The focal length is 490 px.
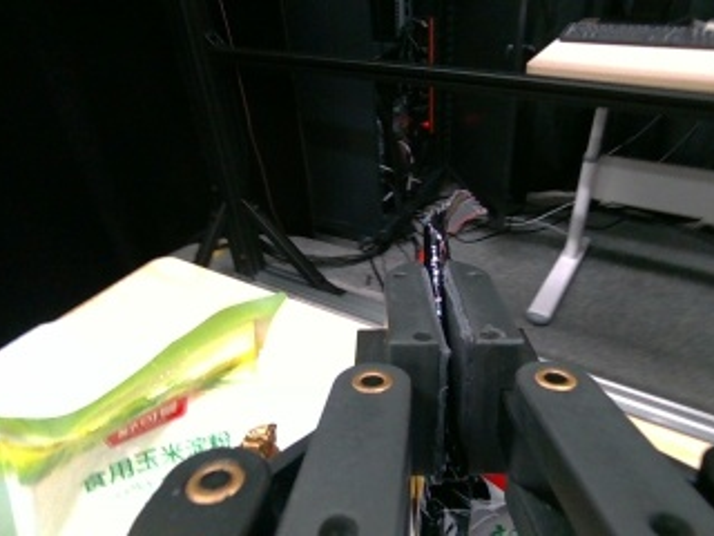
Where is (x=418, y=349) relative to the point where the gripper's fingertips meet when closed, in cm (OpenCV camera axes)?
(-0.7, 0.6, -3.5)

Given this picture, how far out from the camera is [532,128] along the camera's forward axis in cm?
186.4

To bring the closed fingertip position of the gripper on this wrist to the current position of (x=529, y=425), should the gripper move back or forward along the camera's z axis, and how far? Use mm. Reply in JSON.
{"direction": "back", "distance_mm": 48}

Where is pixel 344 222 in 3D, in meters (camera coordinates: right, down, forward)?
(-0.042, -0.170, 1.813)

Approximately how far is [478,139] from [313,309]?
1375mm

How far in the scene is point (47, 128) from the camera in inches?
44.56

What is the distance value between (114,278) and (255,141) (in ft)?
1.831

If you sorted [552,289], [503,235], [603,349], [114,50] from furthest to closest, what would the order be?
1. [503,235]
2. [552,289]
3. [603,349]
4. [114,50]

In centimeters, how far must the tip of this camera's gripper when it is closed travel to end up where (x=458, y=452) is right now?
3.8

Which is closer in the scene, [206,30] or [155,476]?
[155,476]

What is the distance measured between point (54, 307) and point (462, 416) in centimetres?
141.8

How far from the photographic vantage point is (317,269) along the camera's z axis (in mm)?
1734

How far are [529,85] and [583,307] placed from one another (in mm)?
809

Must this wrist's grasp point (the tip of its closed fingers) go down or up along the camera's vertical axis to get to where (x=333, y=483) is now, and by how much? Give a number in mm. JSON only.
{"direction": "down", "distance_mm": 16}

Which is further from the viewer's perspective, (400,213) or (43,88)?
(400,213)

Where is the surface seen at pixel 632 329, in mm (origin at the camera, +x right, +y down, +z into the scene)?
(810, 181, 1364)

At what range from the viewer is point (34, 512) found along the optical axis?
231 millimetres

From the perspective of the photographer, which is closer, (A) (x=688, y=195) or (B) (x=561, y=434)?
(B) (x=561, y=434)

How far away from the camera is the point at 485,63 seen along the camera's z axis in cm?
150.9

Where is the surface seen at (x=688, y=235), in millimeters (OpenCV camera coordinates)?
(1253, -122, 1738)

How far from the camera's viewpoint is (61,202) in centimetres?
120.7

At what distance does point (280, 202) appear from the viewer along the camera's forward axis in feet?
5.514

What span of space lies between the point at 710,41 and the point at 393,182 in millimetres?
1033

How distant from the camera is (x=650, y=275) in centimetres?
155.9

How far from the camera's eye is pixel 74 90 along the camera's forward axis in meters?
1.152

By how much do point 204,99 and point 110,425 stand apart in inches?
49.44

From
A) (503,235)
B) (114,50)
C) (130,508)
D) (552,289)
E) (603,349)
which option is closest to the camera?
(130,508)
